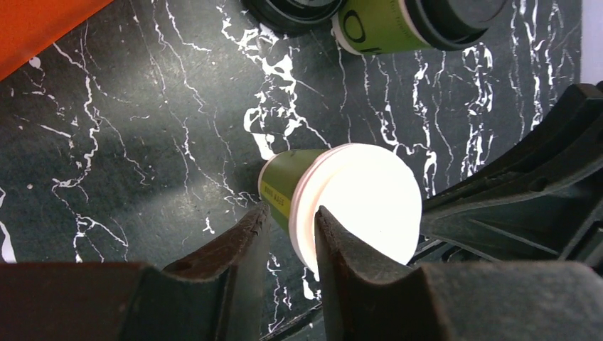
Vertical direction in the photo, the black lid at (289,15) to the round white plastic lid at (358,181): down.
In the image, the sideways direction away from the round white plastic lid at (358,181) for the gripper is left.
